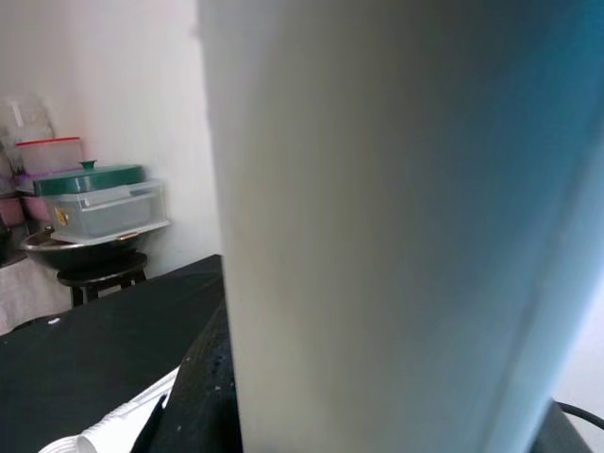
How far does the camera sit from pixel (312, 427)?
2.4 inches.
What's the range from the camera to the white table leg located at (396, 227)?
2.1 inches.
Estimate the camera's range to pixel (350, 169).
2.0 inches.
Tell me the distance from the camera to pixel (324, 311).
2.2 inches.
how far away is pixel (512, 184) from the camera in this shot
2.1 inches.
I need the actual distance from pixel (478, 400) to the white table leg located at (396, 227), not the on-screen one.
1.3 inches.
Please tell me the depth of pixel (478, 400) as seen from the camera.
2.4 inches.
